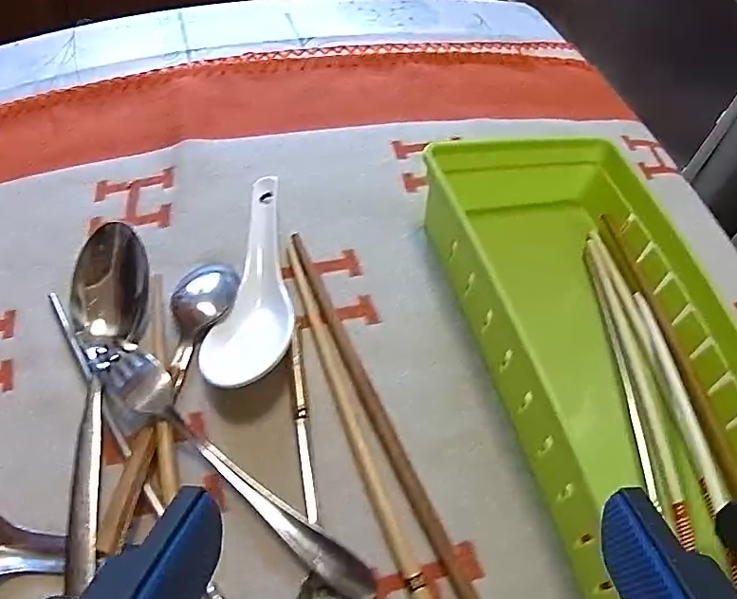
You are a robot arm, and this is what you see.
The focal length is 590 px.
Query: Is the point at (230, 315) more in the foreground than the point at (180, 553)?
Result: no
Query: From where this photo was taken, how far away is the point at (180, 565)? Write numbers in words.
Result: nine centimetres
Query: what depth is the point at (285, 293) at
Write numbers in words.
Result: twenty-six centimetres
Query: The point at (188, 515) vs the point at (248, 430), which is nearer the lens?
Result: the point at (188, 515)
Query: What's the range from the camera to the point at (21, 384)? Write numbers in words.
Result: twenty-three centimetres
